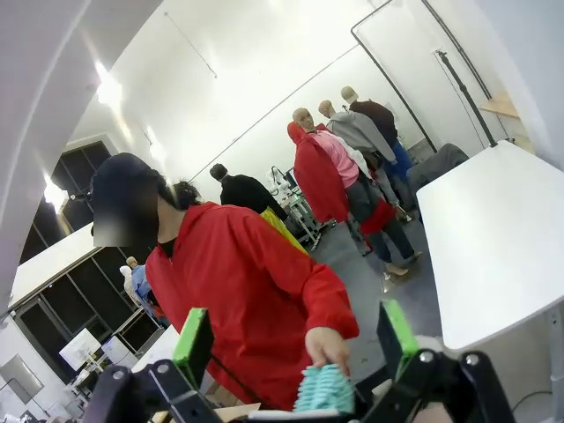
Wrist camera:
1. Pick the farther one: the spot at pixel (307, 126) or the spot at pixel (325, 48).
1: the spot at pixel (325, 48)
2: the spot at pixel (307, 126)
1: the spot at pixel (325, 48)
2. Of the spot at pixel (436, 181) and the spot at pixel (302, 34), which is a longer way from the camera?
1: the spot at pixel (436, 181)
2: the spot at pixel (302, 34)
2: the spot at pixel (302, 34)
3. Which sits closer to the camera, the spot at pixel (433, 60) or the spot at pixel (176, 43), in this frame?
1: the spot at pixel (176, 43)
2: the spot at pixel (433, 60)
2: the spot at pixel (433, 60)
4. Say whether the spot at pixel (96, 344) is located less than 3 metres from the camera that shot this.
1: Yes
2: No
2: No
